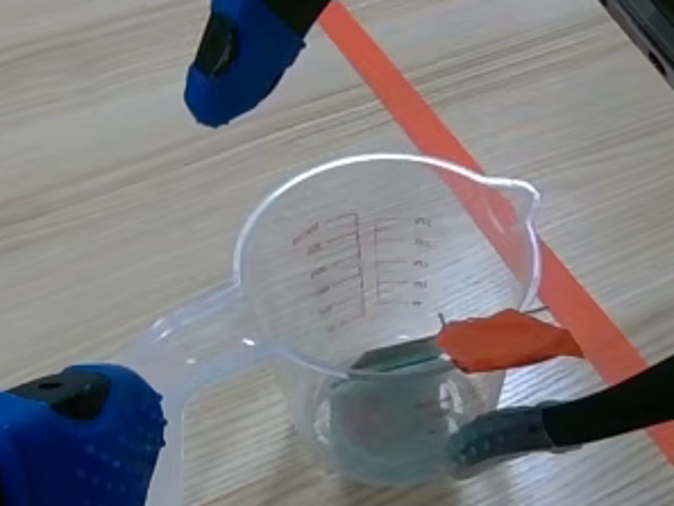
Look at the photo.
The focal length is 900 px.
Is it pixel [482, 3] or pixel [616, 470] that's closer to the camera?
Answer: pixel [616, 470]
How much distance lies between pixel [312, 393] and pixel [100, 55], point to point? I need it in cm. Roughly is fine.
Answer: 32 centimeters
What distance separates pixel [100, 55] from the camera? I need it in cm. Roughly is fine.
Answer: 53 centimeters
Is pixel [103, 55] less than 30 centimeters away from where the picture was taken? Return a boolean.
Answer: false
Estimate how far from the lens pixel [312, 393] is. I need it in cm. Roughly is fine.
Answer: 28 centimeters
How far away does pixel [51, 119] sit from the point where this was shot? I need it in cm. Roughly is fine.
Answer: 50 centimeters
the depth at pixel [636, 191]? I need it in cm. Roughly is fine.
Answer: 42 centimeters
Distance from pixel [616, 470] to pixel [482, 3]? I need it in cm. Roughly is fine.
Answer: 32 centimeters
